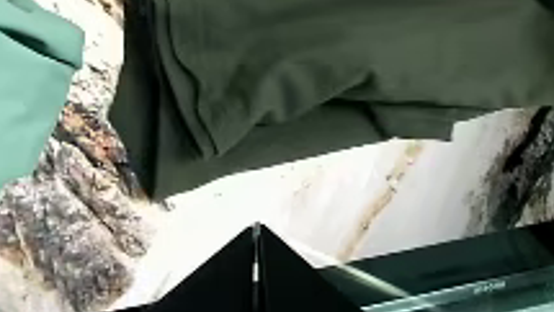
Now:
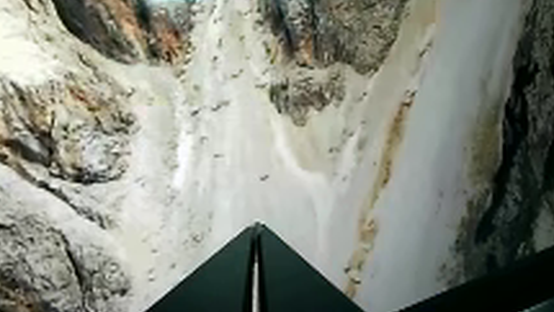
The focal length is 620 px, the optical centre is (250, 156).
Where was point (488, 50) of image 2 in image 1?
out of view
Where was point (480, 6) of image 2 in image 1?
out of view
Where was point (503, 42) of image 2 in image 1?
out of view
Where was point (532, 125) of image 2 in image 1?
out of view
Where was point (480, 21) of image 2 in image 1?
out of view
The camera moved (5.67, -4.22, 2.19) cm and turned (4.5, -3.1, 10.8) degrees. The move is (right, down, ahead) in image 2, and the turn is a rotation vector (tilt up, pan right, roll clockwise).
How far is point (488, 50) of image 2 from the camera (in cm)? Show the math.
Match in image 1: out of view, so can't triangulate
Estimated depth: about 38.1 cm
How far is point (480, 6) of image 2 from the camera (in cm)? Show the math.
Match in image 1: out of view, so can't triangulate
Estimated depth: about 37.7 cm
